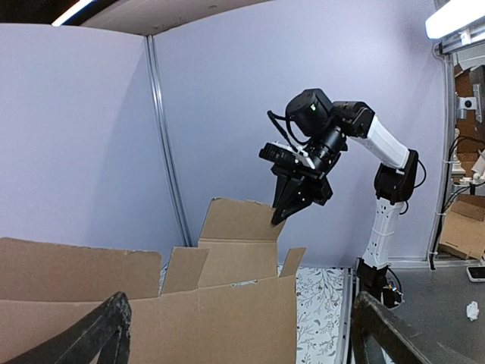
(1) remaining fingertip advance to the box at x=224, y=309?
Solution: 0.138 m from the fingertips.
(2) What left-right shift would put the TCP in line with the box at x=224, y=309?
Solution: Looks like 0.020 m to the left.
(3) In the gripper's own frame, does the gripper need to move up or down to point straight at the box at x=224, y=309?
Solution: Move the gripper down.
